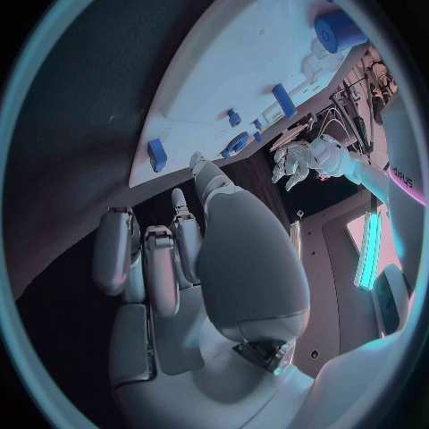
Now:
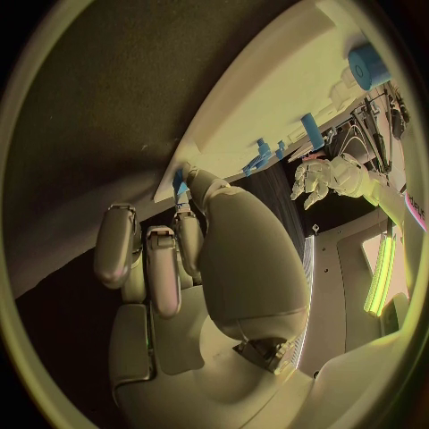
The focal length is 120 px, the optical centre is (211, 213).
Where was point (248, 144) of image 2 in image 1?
[218, 115]
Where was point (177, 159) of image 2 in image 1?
[146, 134]
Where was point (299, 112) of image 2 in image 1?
[269, 82]
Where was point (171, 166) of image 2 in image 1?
[141, 142]
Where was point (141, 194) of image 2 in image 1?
[114, 176]
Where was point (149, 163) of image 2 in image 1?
[118, 137]
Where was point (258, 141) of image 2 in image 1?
[229, 112]
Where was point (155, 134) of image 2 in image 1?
[122, 104]
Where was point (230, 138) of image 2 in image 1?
[194, 102]
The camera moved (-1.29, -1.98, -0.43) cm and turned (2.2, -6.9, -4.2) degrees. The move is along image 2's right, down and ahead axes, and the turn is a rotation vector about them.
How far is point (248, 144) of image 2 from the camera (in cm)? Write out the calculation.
In image 1: (218, 115)
Lens distortion: too large to triangulate
Depth by eye: about 11.6 cm
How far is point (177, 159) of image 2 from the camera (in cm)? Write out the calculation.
In image 1: (146, 134)
Lens distortion: too large to triangulate
Depth by eye: about 10.5 cm
